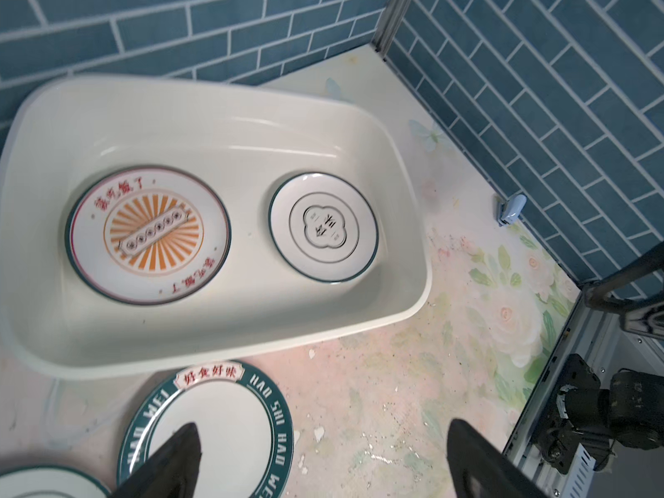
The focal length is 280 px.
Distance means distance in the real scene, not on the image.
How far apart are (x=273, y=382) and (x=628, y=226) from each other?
722 millimetres

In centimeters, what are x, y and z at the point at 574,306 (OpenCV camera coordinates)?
(50.9, 11.5, 60.0)

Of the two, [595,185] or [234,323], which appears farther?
[595,185]

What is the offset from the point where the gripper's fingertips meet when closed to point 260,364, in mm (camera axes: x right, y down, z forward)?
(-90, 84, 264)

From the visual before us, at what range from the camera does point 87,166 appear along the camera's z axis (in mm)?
357

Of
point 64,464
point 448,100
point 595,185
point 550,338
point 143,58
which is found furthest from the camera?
point 448,100

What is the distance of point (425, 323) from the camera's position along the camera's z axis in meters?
0.459

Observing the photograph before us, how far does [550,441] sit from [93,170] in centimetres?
77.0

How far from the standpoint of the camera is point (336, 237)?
452 millimetres

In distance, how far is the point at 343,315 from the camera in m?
0.410

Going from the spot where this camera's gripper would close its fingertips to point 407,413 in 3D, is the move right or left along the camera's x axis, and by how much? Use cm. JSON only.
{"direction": "right", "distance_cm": 11.3}

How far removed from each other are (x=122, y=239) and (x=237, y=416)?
0.247 meters

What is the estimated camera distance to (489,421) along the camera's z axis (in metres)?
0.432

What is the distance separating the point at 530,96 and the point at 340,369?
24.25 inches

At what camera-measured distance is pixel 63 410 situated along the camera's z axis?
27.3 centimetres

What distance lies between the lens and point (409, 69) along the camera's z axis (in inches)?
28.94

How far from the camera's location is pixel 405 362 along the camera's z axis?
421mm

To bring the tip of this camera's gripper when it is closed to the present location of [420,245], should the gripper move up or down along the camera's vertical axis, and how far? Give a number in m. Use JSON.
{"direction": "up", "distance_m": 0.061}

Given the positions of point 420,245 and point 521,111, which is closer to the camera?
point 420,245

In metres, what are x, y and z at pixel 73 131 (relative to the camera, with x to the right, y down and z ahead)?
(-0.309, -0.130, 0.334)

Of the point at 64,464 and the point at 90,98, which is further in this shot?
the point at 90,98

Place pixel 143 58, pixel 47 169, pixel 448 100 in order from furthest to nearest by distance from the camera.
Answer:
1. pixel 448 100
2. pixel 143 58
3. pixel 47 169

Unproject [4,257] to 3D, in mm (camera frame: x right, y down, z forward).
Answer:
(-292, 7, 238)

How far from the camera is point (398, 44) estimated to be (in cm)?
72.7

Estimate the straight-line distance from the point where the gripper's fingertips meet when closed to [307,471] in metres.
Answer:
0.309

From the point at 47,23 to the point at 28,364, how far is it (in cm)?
30.9

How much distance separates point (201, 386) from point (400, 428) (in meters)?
0.273
